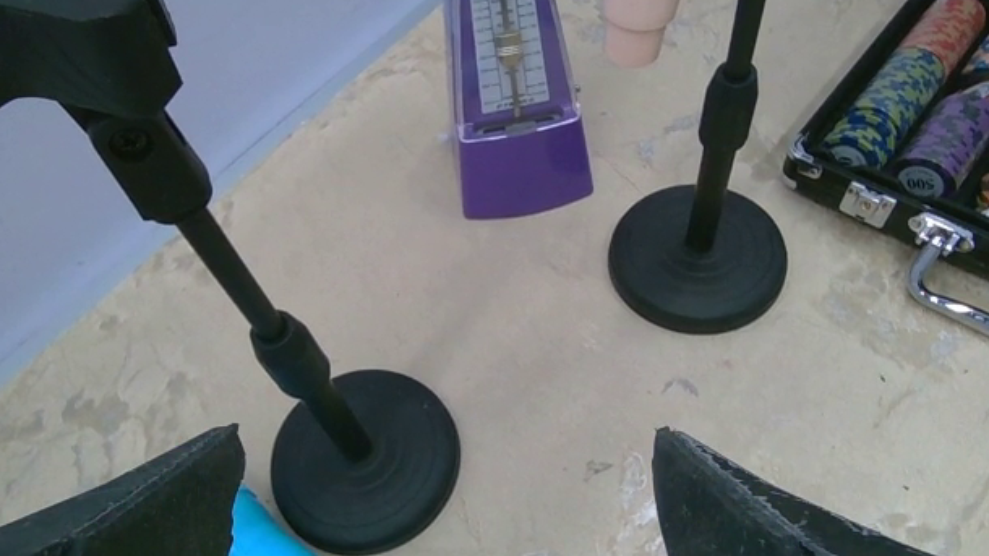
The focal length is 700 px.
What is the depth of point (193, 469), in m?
0.12
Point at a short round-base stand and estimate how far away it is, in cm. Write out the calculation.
Position in the image: (360, 503)
Edge pixels: (285, 521), (444, 408)
Size in the image = √((444 - 285)² + (521 - 408)²) = 195 px
Physical size ≈ 10.7 cm
Distance = focal length × physical size / size in the image = 700 × 10.7 / 195 = 38.4 cm
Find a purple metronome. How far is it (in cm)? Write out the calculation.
Position in the image: (522, 167)
Edge pixels: (451, 82), (568, 67)
Size in the image = √((568 - 451)² + (82 - 67)²) = 118 px
Physical size ≈ 7.2 cm
Distance = focal length × physical size / size in the image = 700 × 7.2 / 118 = 42.7 cm
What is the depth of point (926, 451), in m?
0.37
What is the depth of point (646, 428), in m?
0.40
